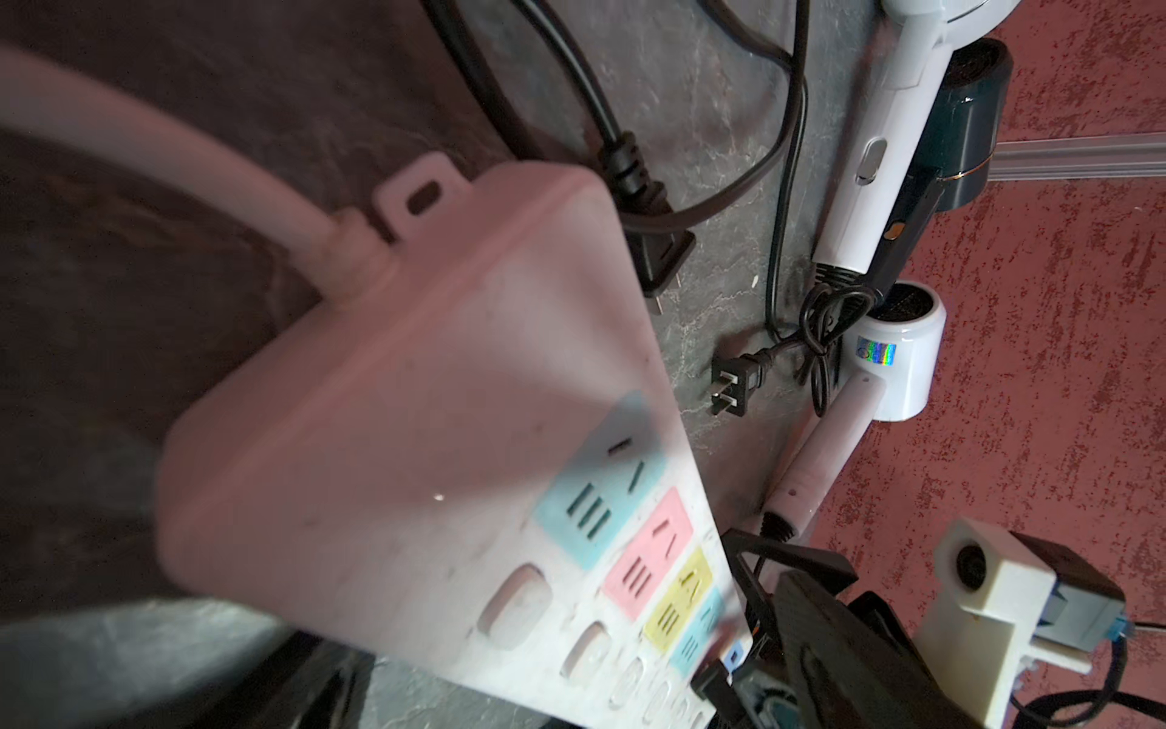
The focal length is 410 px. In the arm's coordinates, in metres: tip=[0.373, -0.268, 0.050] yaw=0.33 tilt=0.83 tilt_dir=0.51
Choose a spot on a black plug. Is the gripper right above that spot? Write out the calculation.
Black plug: at (662, 251)
Spot straight below the gripper: (572, 587)
Error right in the picture ≈ 0.056 m
Error up in the picture ≈ 0.068 m
Picture right, in the arm's axes = (cos(yaw), sin(yaw)) = (cos(0.33), sin(0.33)) = (0.946, 0.324)
Picture up, in the arm's axes = (-sin(yaw), cos(yaw)) = (-0.324, 0.946)
Move = error right · picture right + error up · picture up = 0.056 · (0.946, 0.324) + 0.068 · (-0.324, 0.946) = (0.031, 0.082) m
Goal = tip + move = (0.373, -0.268) + (0.031, 0.082) = (0.404, -0.186) m
Length of the move = √(0.031² + 0.082²) = 0.088 m
Lined up (within 0.02 m)? 0.088 ≥ 0.02, so no
